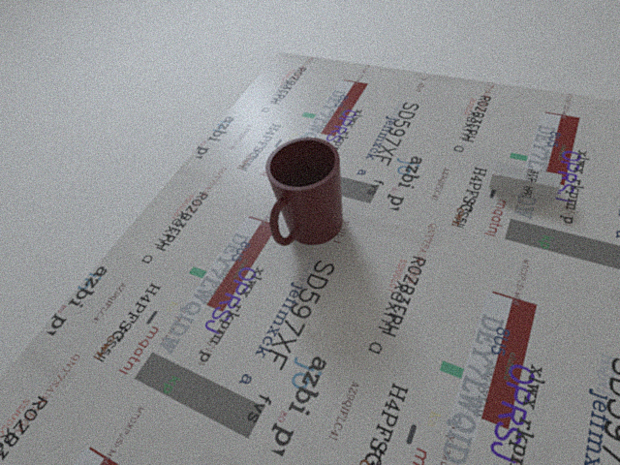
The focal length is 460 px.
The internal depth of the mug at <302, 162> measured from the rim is 4 inches.
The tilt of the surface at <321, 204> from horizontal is 87 deg.
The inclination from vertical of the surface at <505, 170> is 89 deg.
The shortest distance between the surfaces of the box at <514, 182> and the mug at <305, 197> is 7 inches.
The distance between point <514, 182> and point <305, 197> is 10 inches.
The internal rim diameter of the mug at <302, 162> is 3 inches.
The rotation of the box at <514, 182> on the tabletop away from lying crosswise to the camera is 26 deg.
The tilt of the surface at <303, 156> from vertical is 3 deg.
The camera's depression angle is 52 deg.
